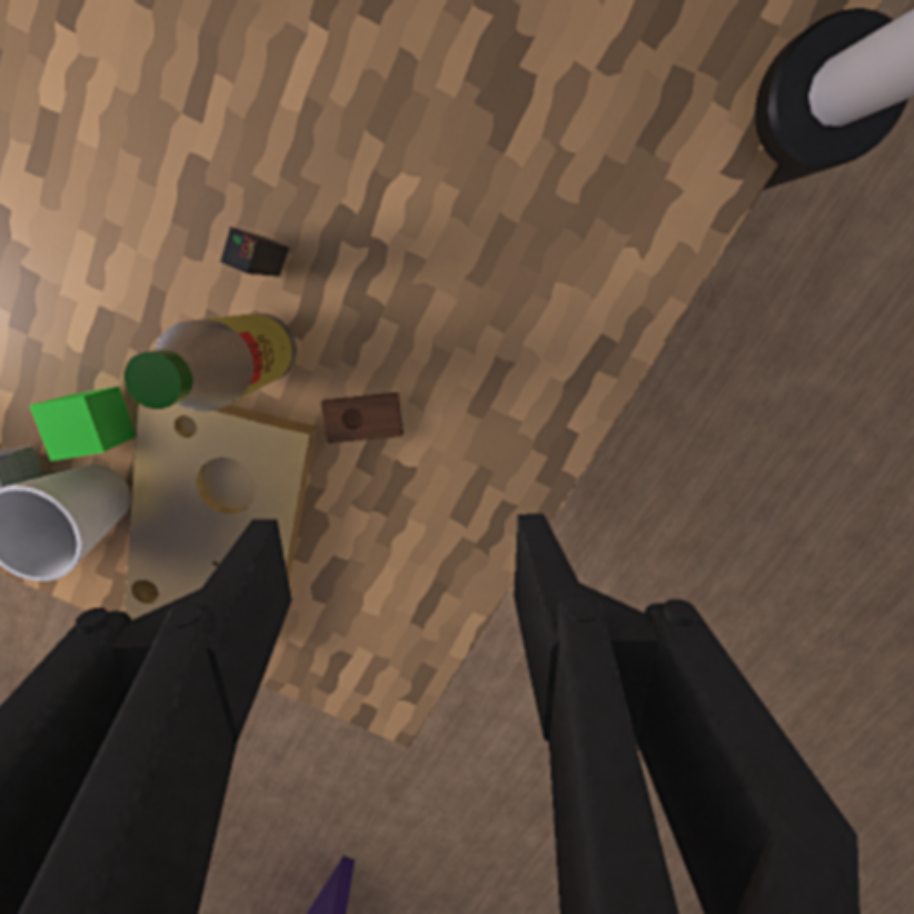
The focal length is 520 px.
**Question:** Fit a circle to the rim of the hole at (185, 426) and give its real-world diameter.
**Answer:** 0.7 inches

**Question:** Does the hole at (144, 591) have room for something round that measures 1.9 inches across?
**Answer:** no

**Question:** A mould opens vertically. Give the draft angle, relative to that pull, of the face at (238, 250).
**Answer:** 90 deg

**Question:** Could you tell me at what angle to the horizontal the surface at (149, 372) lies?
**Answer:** 0 deg

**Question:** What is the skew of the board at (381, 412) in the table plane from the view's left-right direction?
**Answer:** 5 deg

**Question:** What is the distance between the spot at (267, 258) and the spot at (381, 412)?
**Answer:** 5.6 inches

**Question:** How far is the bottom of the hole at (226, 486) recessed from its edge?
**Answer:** 0.4 inches

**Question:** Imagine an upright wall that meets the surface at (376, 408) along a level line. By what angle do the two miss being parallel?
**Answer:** 89 deg

